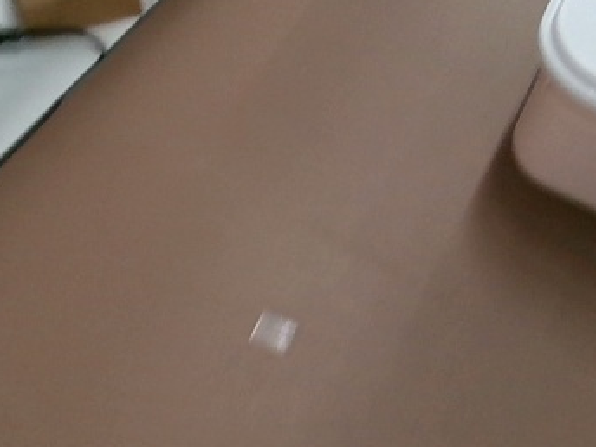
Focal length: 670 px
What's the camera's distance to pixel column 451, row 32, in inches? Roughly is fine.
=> 27
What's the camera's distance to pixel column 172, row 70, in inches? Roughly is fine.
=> 25
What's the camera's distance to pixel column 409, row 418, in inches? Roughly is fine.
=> 20
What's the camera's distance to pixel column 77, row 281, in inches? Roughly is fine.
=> 21
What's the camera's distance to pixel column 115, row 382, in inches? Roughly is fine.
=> 19
